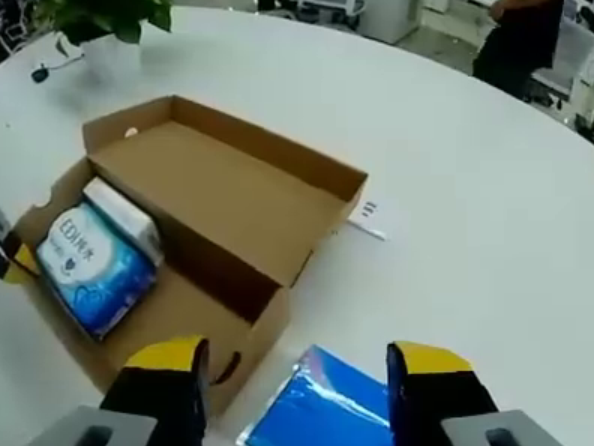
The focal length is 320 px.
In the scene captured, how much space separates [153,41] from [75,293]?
0.84 m

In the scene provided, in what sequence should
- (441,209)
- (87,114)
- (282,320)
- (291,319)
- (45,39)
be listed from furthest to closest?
(45,39)
(87,114)
(441,209)
(291,319)
(282,320)

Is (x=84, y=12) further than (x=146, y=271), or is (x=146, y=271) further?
(x=84, y=12)

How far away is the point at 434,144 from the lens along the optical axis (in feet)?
1.62

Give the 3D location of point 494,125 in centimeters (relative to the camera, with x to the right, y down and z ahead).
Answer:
(42.0, -19.9, 55.4)

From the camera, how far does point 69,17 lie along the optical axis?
0.40m

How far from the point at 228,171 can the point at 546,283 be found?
0.45 m

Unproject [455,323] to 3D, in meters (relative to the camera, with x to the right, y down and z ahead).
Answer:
(0.176, 0.114, 0.309)

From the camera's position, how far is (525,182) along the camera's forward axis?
45.2 cm

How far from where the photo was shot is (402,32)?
272.2 cm

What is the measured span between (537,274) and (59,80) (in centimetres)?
118.1

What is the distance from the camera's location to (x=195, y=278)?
0.33 metres

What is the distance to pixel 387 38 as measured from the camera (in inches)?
100.74

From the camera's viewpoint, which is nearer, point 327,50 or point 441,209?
point 441,209

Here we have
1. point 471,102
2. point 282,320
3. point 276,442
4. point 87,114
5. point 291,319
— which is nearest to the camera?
point 276,442

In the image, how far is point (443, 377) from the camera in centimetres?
7.8

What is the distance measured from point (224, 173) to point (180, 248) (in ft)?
0.32

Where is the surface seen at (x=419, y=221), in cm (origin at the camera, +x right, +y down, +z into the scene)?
(16.0, -0.1, 39.3)

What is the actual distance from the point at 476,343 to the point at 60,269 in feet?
1.48

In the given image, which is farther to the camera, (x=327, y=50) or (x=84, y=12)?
(x=327, y=50)

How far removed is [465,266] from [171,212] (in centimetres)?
34.0

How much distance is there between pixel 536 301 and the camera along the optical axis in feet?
1.05

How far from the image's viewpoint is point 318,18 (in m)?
2.53
